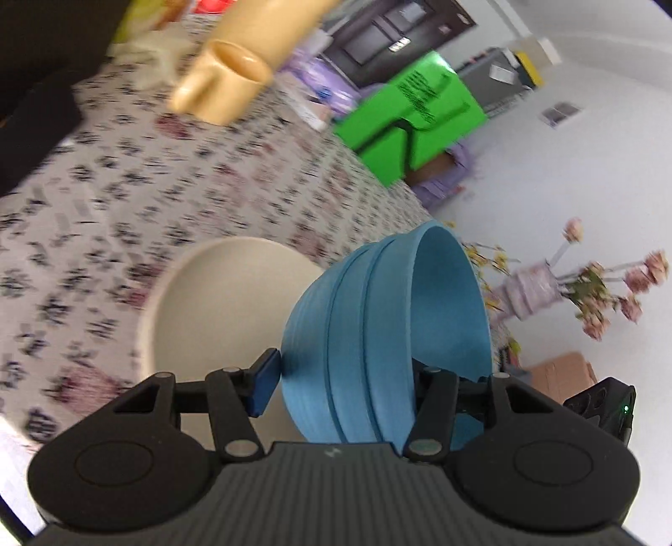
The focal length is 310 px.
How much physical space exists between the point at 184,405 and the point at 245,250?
0.554 feet

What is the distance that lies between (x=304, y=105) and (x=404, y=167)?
0.817 ft

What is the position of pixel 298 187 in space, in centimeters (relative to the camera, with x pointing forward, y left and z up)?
(41.2, 4.8, 12.5)

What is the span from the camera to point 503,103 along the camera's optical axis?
2.438m

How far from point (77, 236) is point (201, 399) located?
0.595 ft

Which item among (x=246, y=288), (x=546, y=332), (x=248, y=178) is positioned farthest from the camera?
(x=546, y=332)

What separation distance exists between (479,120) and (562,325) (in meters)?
0.875

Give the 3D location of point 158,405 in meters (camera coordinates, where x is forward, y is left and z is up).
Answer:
(0.072, 0.048, -0.034)

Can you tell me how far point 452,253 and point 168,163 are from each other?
0.883 feet

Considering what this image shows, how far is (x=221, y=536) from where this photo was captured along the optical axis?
0.111 ft

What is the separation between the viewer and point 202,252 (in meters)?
0.206

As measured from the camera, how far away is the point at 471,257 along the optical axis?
2.365ft

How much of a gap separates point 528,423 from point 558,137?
7.950 feet

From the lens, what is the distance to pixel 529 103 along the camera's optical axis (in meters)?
2.202

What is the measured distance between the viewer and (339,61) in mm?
3892

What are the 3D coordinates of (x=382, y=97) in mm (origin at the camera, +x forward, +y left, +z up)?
(536, -95, 357)

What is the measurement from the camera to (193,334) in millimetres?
220

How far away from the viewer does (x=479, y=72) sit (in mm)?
2324

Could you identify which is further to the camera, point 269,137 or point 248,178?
point 269,137

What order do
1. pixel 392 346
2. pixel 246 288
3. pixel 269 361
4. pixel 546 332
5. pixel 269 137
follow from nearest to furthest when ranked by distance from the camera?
pixel 392 346
pixel 269 361
pixel 246 288
pixel 269 137
pixel 546 332

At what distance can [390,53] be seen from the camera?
370.7cm

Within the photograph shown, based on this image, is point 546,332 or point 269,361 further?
point 546,332

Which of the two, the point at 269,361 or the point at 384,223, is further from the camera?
the point at 384,223
